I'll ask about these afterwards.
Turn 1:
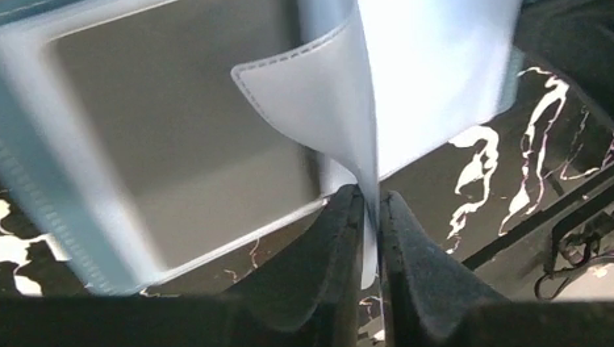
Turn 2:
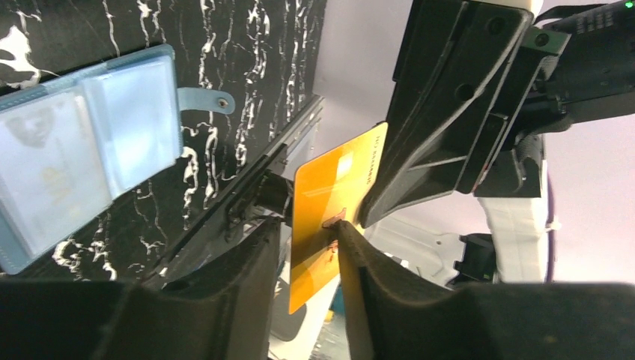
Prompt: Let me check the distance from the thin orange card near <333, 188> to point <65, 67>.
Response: 18.0 cm

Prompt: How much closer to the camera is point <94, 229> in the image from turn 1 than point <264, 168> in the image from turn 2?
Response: 39.2 cm

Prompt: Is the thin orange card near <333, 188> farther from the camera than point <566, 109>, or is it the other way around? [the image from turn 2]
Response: point <566, 109>

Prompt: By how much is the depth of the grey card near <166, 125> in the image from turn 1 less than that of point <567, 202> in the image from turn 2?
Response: 52.1 cm

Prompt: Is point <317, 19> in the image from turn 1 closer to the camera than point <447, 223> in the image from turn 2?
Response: yes

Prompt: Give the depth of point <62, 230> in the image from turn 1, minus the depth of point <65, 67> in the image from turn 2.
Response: -3.7 cm

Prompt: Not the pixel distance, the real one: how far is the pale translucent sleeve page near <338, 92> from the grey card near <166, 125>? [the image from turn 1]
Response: 4.6 cm

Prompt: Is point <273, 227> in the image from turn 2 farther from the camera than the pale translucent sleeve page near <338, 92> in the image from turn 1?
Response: no

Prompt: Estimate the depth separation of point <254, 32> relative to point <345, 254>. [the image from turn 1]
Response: 3.1 cm

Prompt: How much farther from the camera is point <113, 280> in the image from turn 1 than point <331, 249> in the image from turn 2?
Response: 2.8 cm

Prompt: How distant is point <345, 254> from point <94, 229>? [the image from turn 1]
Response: 7.9 cm

